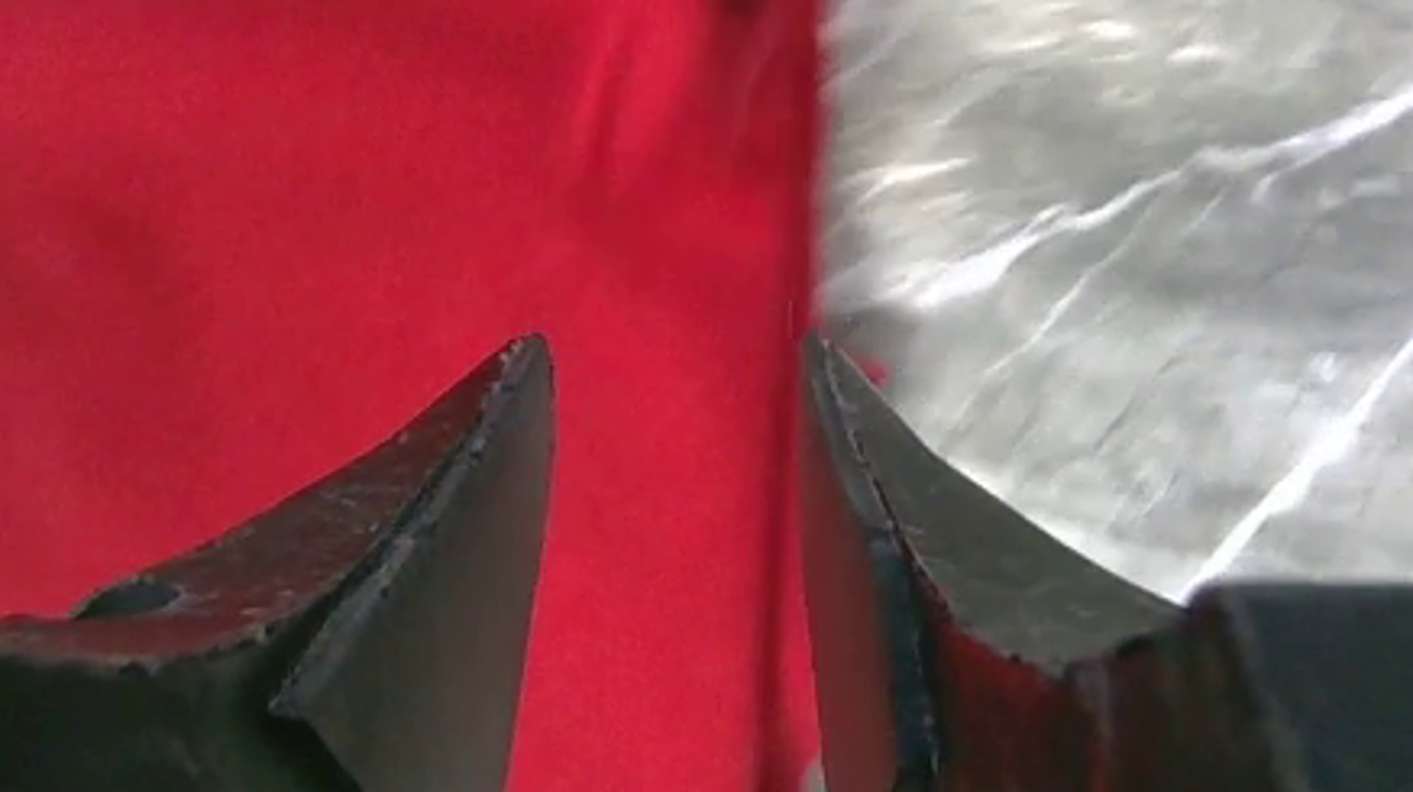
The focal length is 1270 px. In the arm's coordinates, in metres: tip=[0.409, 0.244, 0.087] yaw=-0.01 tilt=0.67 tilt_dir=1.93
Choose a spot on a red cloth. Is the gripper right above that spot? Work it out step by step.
Red cloth: pixel (130, 111)
Where the gripper would land: (788, 243)
Gap right in the image: about -0.115 m
Gap up in the image: about 0.018 m
Image right, in the arm's axes = (cos(yaw), sin(yaw)) = (cos(-0.01), sin(-0.01)) = (1.000, -0.010)
Image up, in the arm's axes = (-sin(yaw), cos(yaw)) = (0.010, 1.000)
Move = gap right * image right + gap up * image up = -0.115 * (1.000, -0.010) + 0.018 * (0.010, 1.000) = (-0.115, 0.019) m
Goal = tip + move = (0.409, 0.244) + (-0.115, 0.019) = (0.294, 0.263) m
Length of the move = sqrt((-0.115)^2 + 0.019^2) = 0.117 m
Lined up (within 0.02 m)? 0.117 >= 0.02, so no
